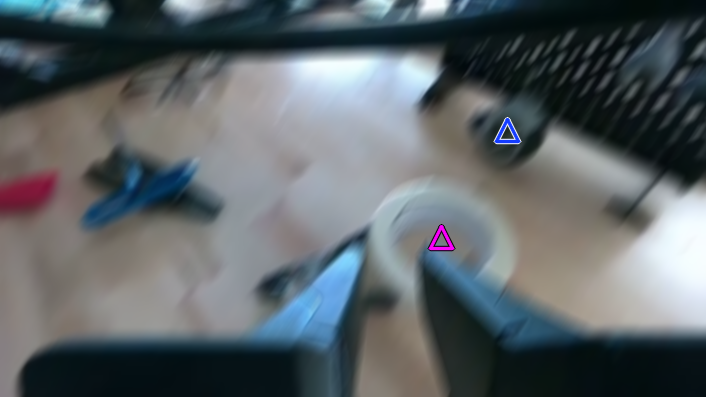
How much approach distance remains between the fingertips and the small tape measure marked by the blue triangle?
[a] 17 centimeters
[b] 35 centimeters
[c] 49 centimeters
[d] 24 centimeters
d
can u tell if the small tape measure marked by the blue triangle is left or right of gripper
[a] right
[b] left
a
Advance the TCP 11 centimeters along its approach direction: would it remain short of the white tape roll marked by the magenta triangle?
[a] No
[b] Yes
b
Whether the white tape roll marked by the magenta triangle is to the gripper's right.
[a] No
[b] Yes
b
